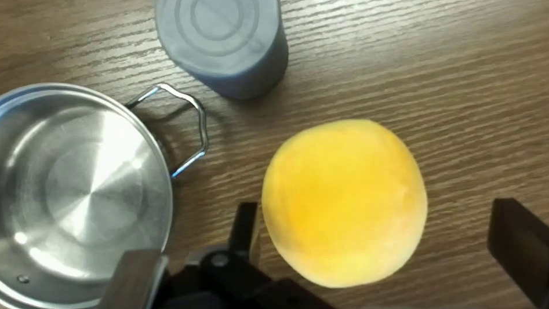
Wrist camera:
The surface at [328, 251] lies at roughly 156 millimeters from the camera.
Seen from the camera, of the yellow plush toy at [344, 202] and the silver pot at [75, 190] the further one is the silver pot.
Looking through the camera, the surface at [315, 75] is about 211 millimeters away.
